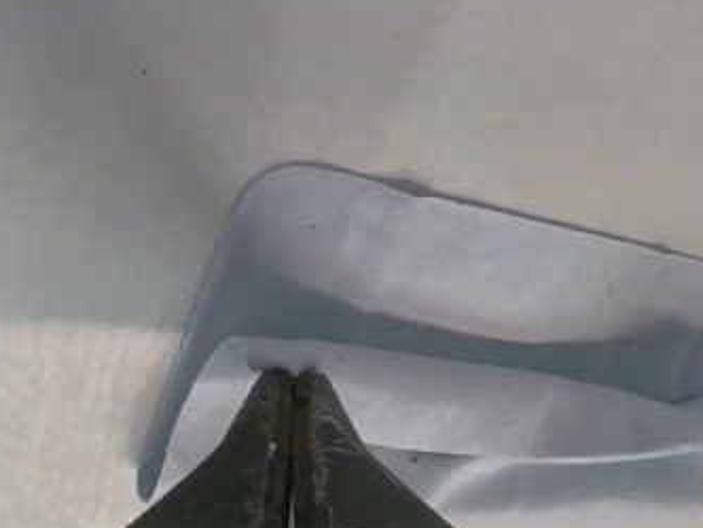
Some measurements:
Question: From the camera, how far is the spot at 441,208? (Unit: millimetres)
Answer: roughly 158 millimetres

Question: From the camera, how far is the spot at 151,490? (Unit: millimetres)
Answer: roughly 169 millimetres

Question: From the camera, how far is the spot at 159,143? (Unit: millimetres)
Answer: roughly 133 millimetres

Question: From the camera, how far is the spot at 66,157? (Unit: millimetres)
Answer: roughly 129 millimetres

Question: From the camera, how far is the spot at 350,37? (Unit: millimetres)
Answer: roughly 135 millimetres

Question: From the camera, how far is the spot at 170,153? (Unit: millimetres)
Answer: roughly 135 millimetres

